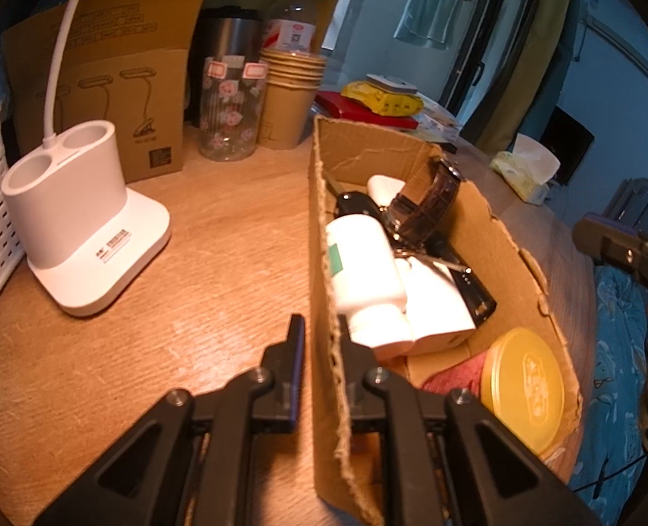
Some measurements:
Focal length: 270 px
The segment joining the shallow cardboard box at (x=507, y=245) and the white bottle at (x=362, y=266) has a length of 10cm.
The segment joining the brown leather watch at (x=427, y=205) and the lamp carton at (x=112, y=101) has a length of 25cm.
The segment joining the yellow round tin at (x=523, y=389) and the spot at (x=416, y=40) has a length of 203cm.
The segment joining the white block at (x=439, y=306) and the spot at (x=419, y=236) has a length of 5cm.
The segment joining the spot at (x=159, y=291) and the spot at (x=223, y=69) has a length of 19cm.
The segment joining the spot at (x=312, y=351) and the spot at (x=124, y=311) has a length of 11cm.
